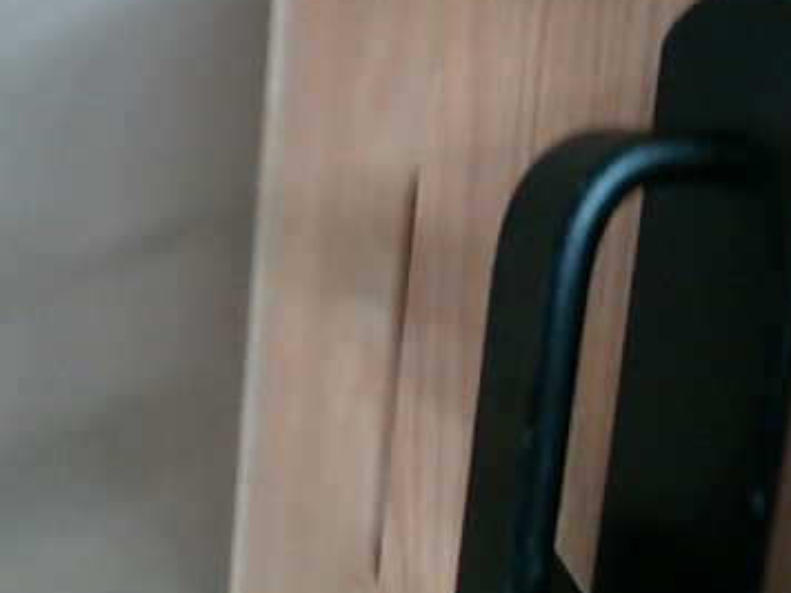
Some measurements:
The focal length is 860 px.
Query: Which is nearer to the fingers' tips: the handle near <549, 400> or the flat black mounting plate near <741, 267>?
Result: The handle.
